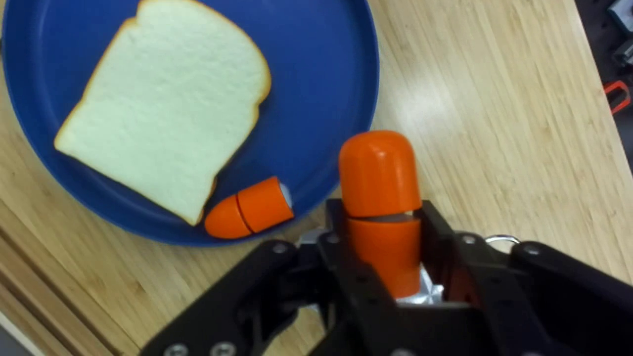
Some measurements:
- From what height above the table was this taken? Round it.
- Around 11 inches.
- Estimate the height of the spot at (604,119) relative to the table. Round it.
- Around 0 inches.
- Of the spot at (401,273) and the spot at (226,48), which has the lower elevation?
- The spot at (226,48).
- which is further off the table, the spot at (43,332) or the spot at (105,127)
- The spot at (43,332).
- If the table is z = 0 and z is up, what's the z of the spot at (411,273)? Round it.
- Around 6 inches.
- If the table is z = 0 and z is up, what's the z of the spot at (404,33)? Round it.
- Around 0 inches.
